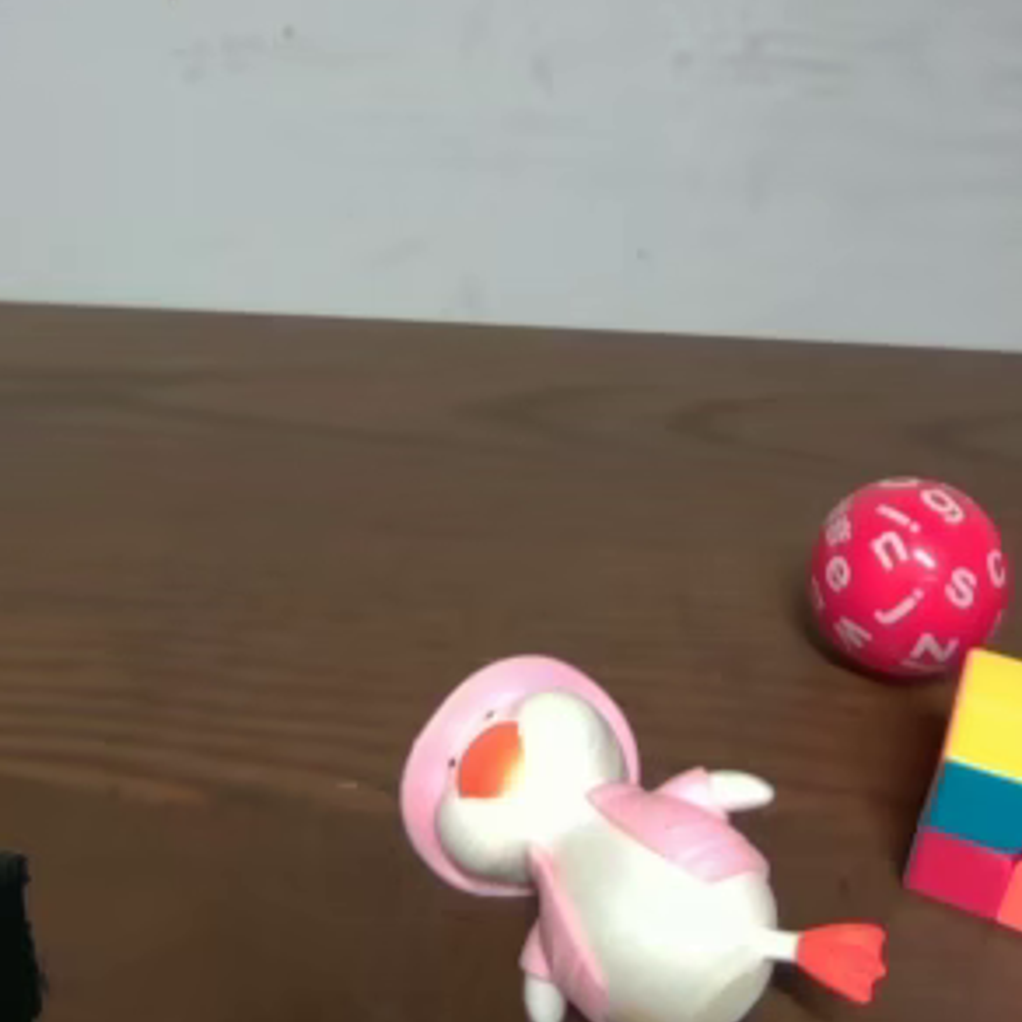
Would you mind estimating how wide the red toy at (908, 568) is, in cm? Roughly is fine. About 6cm
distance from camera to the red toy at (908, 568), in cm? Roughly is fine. About 34cm
